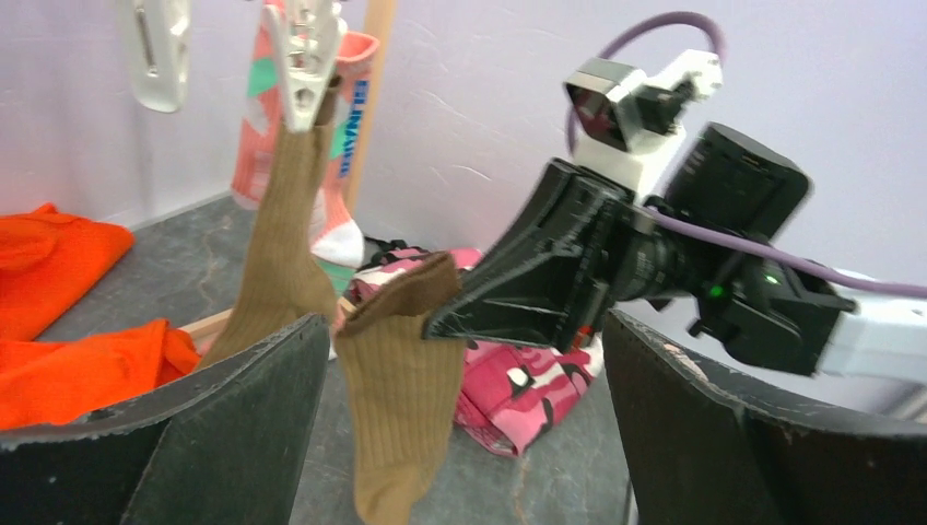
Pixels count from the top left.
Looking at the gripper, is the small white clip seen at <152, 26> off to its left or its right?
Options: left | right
left
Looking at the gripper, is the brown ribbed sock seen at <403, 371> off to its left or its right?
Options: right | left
left
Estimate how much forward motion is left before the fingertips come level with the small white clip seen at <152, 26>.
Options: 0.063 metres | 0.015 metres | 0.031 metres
0.063 metres
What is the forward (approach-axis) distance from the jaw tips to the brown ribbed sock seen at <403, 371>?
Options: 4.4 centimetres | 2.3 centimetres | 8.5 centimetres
4.4 centimetres
